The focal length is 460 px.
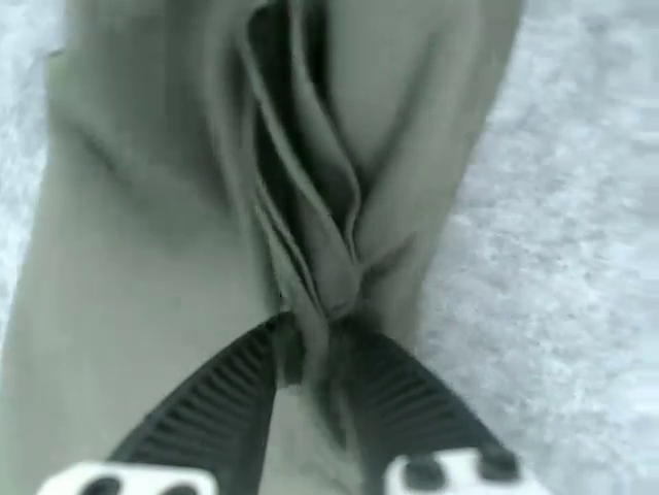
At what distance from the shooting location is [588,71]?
0.124m

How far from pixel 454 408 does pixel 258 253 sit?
6.7 centimetres

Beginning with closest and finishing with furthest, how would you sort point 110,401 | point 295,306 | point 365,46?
point 365,46 < point 295,306 < point 110,401

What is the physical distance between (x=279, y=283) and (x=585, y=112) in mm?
95

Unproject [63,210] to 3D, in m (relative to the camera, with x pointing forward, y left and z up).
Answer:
(0.140, 0.079, 0.011)

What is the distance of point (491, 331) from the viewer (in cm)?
14.5

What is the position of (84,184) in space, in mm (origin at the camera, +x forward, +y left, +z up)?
(137, 71, 19)

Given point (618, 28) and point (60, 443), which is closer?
point (618, 28)

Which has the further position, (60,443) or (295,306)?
(60,443)

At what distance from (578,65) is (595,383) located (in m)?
0.095

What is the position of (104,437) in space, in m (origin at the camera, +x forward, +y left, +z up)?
(0.155, 0.074, -0.063)

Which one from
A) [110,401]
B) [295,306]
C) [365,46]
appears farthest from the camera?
[110,401]

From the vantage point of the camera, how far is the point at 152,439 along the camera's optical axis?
84 mm

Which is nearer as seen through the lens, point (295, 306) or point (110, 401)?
point (295, 306)

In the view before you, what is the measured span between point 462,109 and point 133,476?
0.104 meters

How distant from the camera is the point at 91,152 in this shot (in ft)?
0.436

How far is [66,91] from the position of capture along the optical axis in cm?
12.6

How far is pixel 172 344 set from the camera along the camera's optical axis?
145mm

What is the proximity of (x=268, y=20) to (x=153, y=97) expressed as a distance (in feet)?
0.124

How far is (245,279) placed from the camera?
13.5 centimetres

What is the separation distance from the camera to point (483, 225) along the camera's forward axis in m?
0.137

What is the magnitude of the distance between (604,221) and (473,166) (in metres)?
0.041

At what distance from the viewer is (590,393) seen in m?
0.146
